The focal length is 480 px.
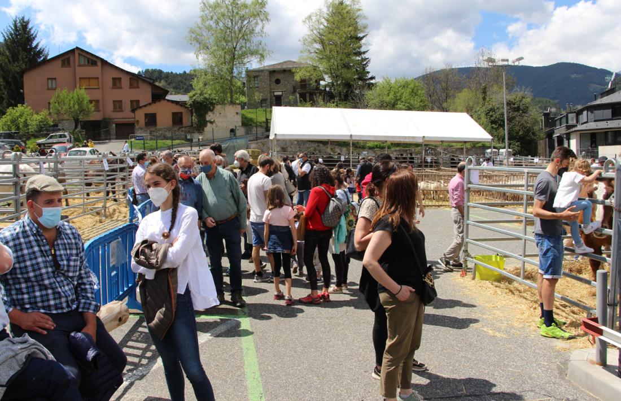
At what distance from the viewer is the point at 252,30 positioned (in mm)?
59312

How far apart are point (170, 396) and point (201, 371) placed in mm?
720

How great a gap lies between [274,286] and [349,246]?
221 cm

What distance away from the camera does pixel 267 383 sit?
13.5 feet

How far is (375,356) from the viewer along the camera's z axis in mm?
4613

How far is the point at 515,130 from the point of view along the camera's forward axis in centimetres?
4856

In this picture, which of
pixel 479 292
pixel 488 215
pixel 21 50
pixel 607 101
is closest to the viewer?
pixel 479 292

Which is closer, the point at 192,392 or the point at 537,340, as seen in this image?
the point at 192,392

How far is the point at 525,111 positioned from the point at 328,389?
168ft

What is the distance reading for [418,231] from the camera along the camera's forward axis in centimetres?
351

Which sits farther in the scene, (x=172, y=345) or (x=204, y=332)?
(x=204, y=332)

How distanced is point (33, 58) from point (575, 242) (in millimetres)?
79643

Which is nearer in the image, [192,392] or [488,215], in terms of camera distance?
[192,392]

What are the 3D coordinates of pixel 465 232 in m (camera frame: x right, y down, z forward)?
(2.57, 0.54, 7.92)

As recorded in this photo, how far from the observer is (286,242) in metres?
6.25

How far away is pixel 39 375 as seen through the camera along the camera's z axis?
235cm

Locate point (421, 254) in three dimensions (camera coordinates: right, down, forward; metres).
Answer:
(0.81, 0.39, 3.48)

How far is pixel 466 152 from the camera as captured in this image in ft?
151

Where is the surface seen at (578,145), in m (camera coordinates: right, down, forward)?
(30.53, -6.26, 54.34)

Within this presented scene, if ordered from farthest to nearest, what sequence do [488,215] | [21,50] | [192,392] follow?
[21,50] → [488,215] → [192,392]

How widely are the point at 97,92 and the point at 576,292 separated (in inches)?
2512

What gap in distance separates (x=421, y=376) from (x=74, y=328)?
287 cm

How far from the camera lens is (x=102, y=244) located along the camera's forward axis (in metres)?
4.78
